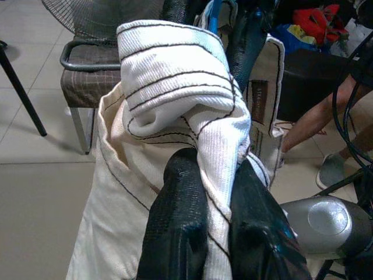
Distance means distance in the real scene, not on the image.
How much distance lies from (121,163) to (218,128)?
0.235 ft

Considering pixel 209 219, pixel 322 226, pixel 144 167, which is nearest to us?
pixel 209 219

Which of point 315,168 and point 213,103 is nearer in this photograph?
point 213,103

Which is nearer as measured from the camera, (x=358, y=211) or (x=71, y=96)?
(x=358, y=211)

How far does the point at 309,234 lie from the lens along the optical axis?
333mm

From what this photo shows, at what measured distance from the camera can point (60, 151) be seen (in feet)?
3.28

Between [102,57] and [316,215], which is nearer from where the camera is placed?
[316,215]

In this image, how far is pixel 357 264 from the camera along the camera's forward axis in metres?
0.32

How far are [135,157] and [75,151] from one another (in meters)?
1.00

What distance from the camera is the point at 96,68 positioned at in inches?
33.35

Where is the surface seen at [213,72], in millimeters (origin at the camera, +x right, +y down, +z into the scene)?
(8, -23, 76)

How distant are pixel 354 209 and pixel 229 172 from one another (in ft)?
1.19

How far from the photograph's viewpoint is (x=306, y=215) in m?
0.35

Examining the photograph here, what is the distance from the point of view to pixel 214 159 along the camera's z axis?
0.07 m

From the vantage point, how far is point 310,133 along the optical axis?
1.01 m

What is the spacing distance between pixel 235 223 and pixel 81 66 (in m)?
0.91

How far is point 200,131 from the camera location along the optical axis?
0.07 meters

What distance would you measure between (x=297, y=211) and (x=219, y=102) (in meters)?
0.35

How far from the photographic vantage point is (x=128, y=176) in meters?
0.12

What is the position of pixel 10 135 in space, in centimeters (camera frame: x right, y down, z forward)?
(-77.5, -2.4, 101.7)

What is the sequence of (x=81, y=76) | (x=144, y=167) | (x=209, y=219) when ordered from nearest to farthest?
(x=209, y=219) → (x=144, y=167) → (x=81, y=76)

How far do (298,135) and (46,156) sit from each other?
108.9 cm

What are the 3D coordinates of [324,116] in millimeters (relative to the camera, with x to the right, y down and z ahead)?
(568, -104, 964)
